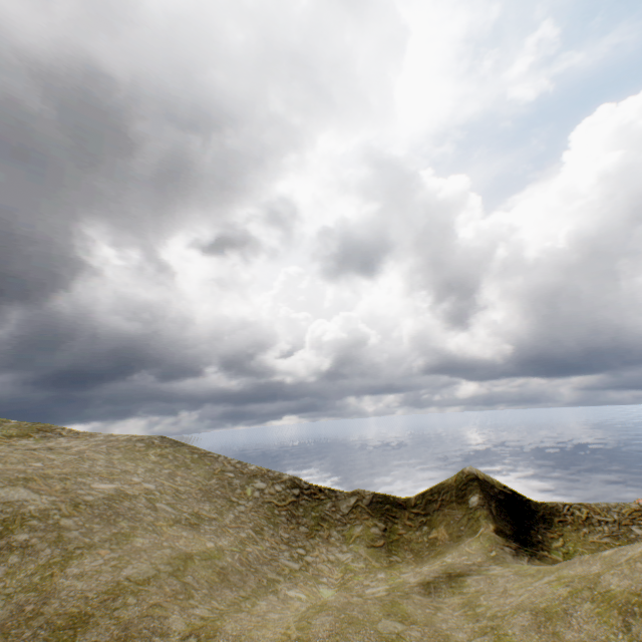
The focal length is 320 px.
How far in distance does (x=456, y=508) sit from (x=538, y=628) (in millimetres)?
17933

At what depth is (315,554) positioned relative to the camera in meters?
22.2

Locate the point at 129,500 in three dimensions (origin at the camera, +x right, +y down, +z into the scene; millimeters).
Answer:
(-11144, 10442, 18719)

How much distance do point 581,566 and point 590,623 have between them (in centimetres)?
411

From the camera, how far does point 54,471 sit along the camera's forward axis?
18.4m

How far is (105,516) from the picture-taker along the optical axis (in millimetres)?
16031

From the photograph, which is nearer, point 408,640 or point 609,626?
point 609,626

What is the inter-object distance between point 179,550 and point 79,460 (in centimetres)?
1229

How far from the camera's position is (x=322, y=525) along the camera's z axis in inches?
1021

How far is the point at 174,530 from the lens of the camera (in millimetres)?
17375

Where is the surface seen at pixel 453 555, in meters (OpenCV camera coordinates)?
(8.56, 15.08, 20.67)

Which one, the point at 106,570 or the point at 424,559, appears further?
the point at 424,559

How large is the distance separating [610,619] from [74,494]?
22287 millimetres

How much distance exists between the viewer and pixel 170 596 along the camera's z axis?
11.5 metres

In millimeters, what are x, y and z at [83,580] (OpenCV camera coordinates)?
(-8309, 9082, 11242)

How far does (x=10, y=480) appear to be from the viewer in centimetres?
1595

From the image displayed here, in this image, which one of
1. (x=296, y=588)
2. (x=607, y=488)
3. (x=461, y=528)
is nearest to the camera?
(x=296, y=588)

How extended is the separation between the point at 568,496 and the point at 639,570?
87.0 m

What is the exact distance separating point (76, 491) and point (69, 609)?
9101 millimetres

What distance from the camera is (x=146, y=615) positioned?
10.3 meters

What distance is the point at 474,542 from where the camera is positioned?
21750 mm

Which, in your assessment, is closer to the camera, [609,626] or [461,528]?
[609,626]

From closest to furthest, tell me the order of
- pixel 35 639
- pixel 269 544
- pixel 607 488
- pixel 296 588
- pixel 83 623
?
pixel 35 639
pixel 83 623
pixel 296 588
pixel 269 544
pixel 607 488
